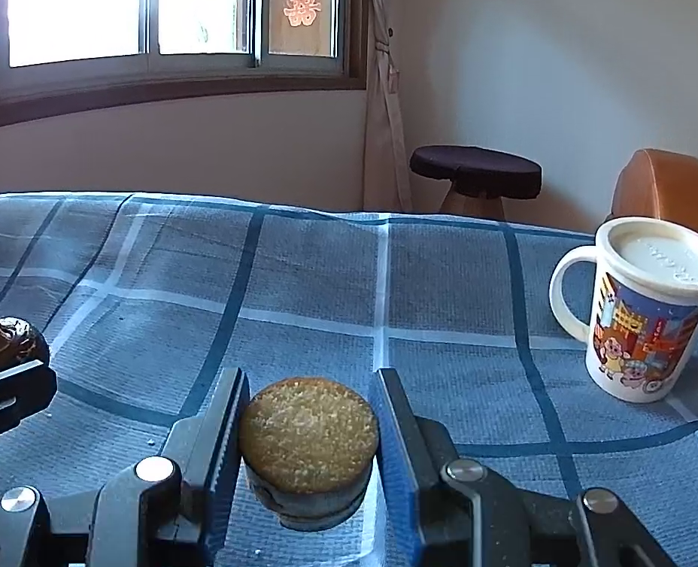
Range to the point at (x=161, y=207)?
The point at (x=161, y=207) sits about 0.37 m away.
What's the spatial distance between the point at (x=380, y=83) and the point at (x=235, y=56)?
It comes to 0.86 m.
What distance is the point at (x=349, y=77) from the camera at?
Maybe 2.14 m.
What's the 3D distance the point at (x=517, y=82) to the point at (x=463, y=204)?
About 0.76 m.
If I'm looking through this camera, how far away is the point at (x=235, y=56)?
Its depth is about 1.60 m.
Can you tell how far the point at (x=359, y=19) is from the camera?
Roughly 2.04 m from the viewpoint.
